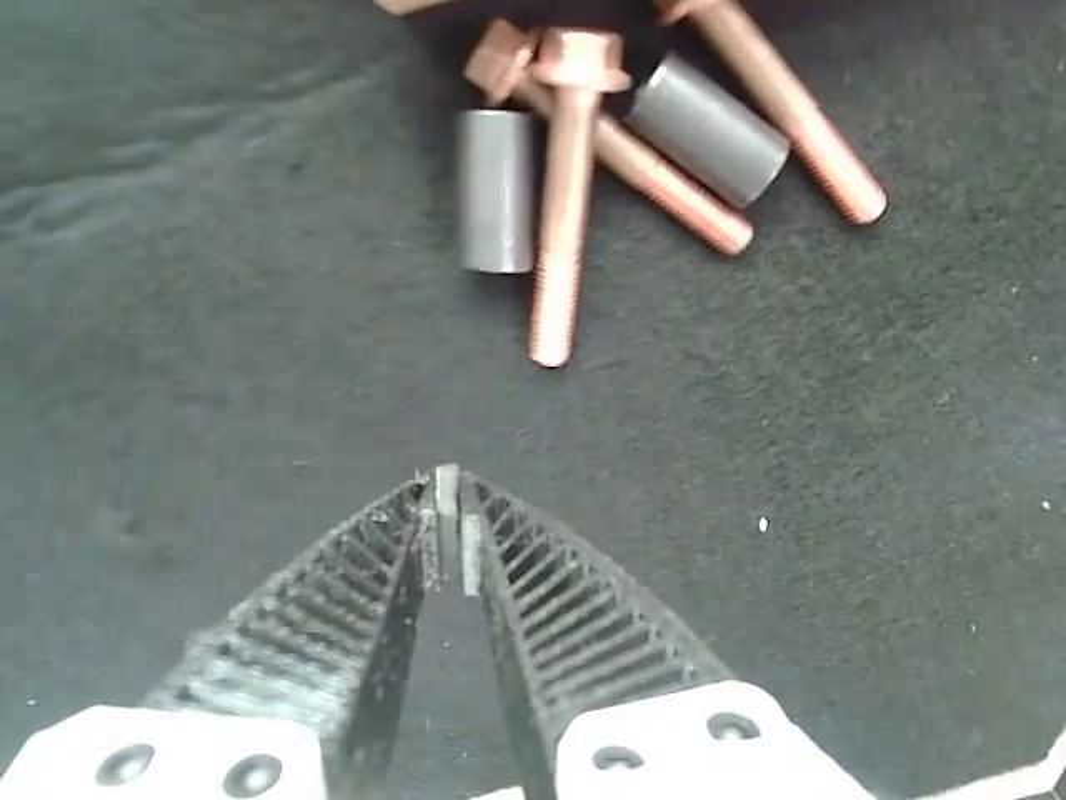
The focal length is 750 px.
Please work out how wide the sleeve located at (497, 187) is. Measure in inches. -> Around 0.7in
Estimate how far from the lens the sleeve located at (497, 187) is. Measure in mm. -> Around 166mm
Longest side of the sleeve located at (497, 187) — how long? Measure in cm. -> Around 3.5cm
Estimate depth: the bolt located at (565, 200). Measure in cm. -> Around 16.8cm
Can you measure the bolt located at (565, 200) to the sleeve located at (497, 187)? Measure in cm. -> Around 1.5cm
